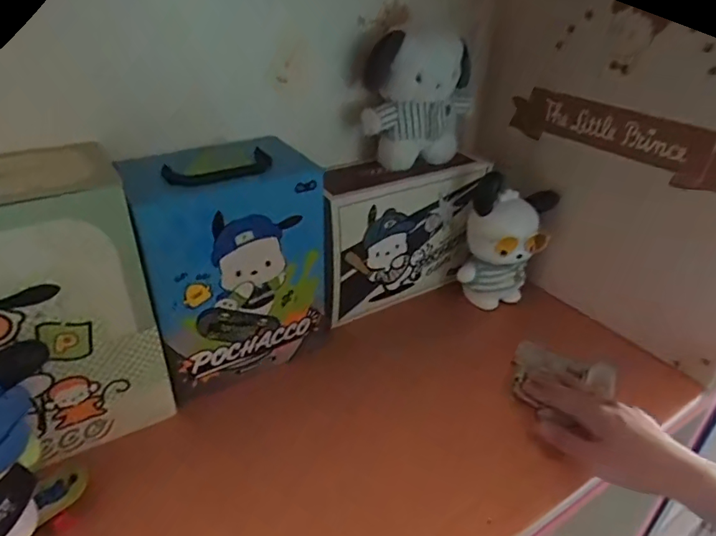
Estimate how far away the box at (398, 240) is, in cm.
69.3
